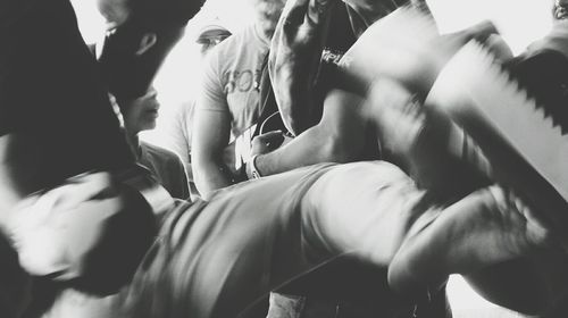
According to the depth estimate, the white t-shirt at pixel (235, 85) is 3.25 m from the camera.
